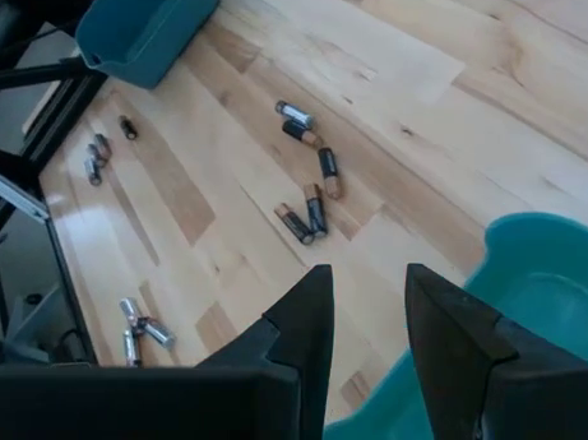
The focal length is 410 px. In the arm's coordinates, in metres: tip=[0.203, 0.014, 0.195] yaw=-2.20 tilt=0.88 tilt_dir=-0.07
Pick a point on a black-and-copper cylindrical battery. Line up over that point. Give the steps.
Black-and-copper cylindrical battery: pixel (291, 221)
Spot straight below the gripper: (512, 334)
Offset right in the picture ≈ -0.172 m
Offset up in the picture ≈ 0.106 m
Picture right, in the arm's axes = (cos(yaw), sin(yaw)) = (cos(-2.20), sin(-2.20)) = (-0.589, -0.808)
Picture up, in the arm's axes = (-sin(yaw), cos(yaw)) = (0.808, -0.589)
Move = offset right × picture right + offset up × picture up = -0.172 × (-0.589, -0.808) + 0.106 × (0.808, -0.589) = (0.187, 0.077) m
New position = tip + move = (0.203, 0.014) + (0.187, 0.077) = (0.390, 0.091) m
Distance to move = √(0.187² + 0.077²) = 0.202 m
Lined up already (within 0.02 m)? 0.202 ≥ 0.02, so no
